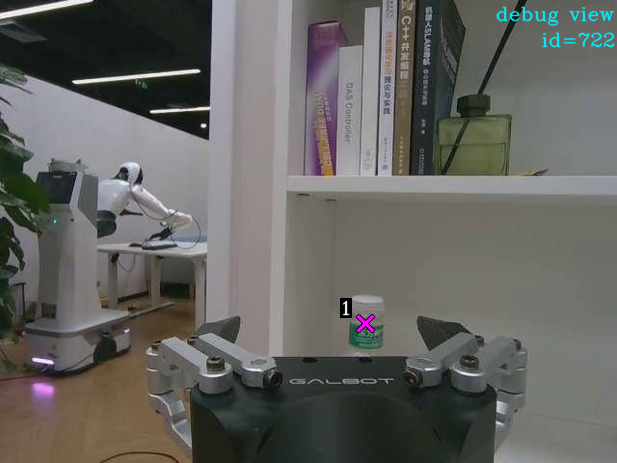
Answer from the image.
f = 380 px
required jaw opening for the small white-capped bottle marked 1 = 3.8 centimeters
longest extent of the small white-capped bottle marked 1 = 6.2 centimeters
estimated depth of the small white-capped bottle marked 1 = 43.5 centimeters
